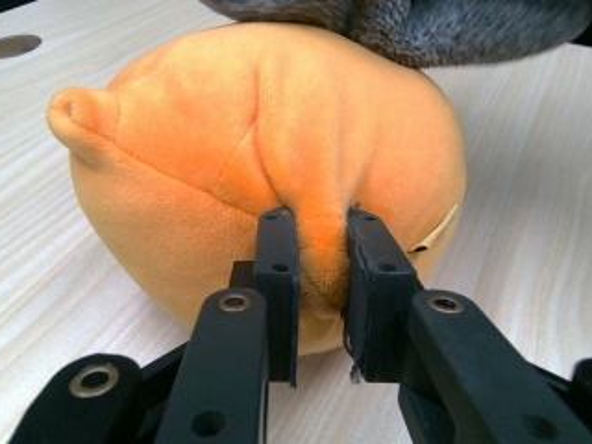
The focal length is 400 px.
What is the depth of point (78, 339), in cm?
16.1
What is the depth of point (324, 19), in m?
0.138
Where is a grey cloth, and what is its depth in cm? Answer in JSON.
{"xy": [426, 32], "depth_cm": 13.8}
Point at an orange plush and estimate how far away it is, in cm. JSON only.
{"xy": [259, 117], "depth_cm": 10.1}
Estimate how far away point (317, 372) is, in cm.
15.2
